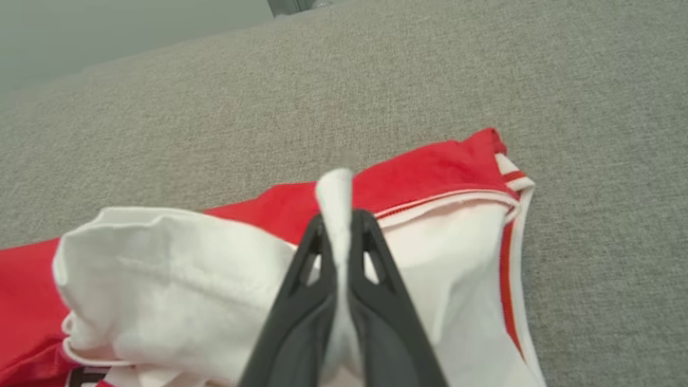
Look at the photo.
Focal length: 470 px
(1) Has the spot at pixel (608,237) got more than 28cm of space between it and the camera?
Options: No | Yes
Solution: No
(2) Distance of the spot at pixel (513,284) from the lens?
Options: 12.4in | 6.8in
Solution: 6.8in
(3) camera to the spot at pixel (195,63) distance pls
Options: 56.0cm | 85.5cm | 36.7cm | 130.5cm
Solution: 36.7cm
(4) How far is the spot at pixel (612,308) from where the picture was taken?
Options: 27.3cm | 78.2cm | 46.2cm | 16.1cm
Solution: 16.1cm
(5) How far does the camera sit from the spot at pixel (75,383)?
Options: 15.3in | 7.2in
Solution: 7.2in
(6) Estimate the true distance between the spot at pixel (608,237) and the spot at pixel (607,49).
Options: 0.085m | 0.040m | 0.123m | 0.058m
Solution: 0.123m
